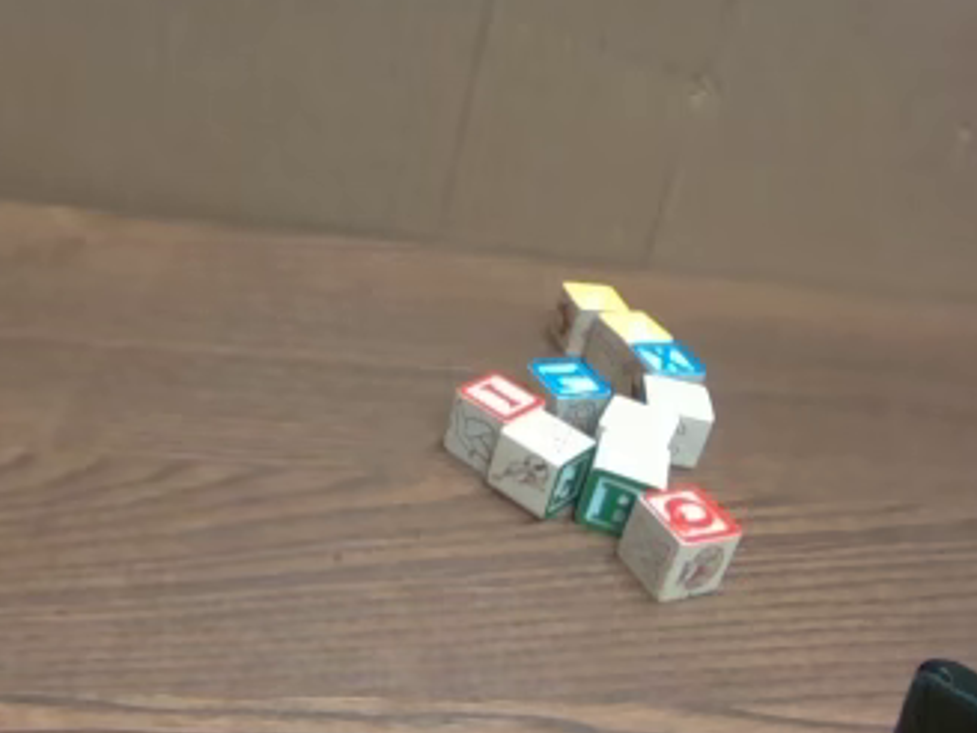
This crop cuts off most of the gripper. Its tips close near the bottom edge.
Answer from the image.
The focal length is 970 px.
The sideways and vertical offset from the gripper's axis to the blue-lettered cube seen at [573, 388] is 3.5 in to the right and 4.9 in down.
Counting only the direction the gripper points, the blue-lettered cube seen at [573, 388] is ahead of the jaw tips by 12.4 in.
